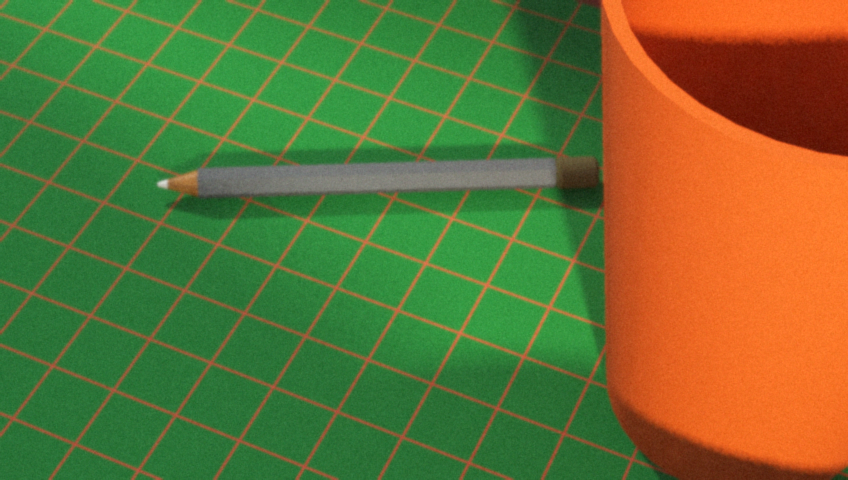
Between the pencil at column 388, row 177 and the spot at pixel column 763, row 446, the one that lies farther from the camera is the pencil at column 388, row 177.
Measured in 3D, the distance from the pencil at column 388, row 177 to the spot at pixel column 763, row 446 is 11.5 cm.
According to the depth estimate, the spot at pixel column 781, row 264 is 27.2 cm from the camera.
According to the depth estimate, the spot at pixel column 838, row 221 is 25.9 cm from the camera.
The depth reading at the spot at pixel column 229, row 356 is 36.2 cm.
